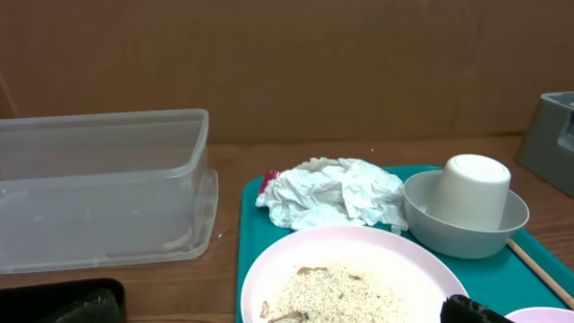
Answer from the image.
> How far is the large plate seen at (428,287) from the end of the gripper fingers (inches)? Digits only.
9.5
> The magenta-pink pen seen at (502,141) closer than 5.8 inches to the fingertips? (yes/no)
Not in the image
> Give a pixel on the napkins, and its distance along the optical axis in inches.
(332,193), 15.5 inches
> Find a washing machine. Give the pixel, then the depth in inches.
Can't see any washing machine
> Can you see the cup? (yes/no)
Yes
